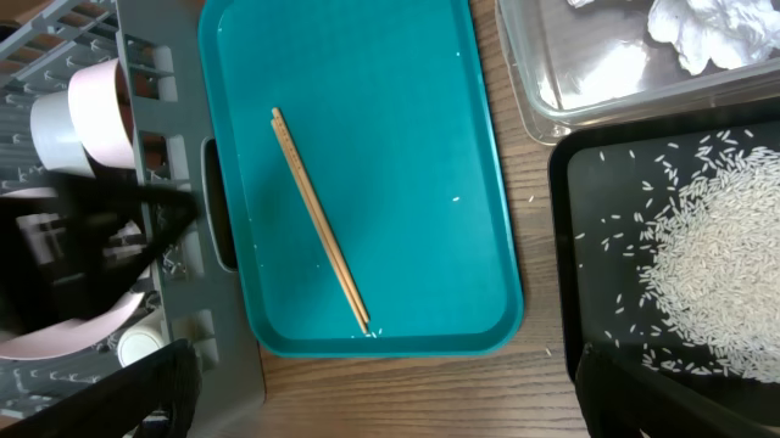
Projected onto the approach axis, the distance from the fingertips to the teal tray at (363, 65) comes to 12.6 inches.
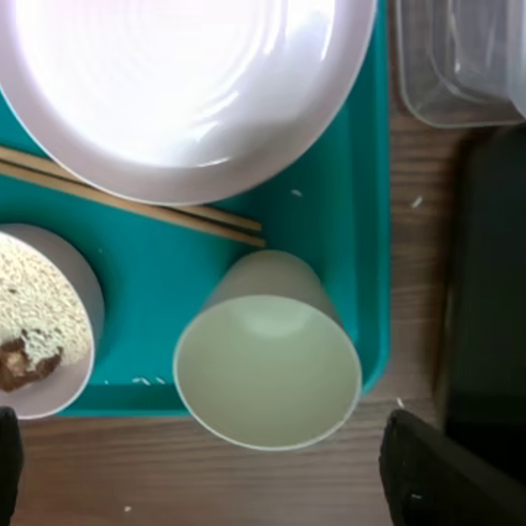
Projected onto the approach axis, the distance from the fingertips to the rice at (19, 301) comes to 7.1 inches.
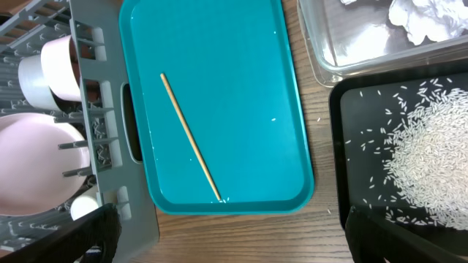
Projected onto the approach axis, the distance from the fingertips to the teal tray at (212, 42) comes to 12.7 inches.
